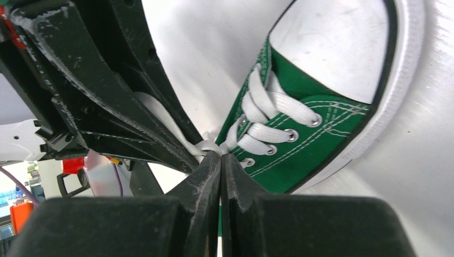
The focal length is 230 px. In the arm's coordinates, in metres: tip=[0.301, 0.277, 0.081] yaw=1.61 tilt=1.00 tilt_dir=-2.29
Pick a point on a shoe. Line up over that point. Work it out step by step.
Shoe: pixel (322, 93)
Spot straight below the gripper: (221, 155)
Error right in the image ~ 0.048 m
Error up in the image ~ 0.042 m
Image right, in the arm's axes = (cos(yaw), sin(yaw)) = (cos(1.61), sin(1.61)) = (-0.039, 0.999)
Image up, in the arm's axes = (-sin(yaw), cos(yaw)) = (-0.999, -0.039)
Move = error right * image right + error up * image up = 0.048 * (-0.039, 0.999) + 0.042 * (-0.999, -0.039) = (-0.044, 0.046) m
Target = tip + move = (0.301, 0.277) + (-0.044, 0.046) = (0.257, 0.323) m
Length of the move = sqrt((-0.044)**2 + 0.046**2) = 0.064 m
Lined up before moving (within 0.02 m)? 0.064 >= 0.02, so no
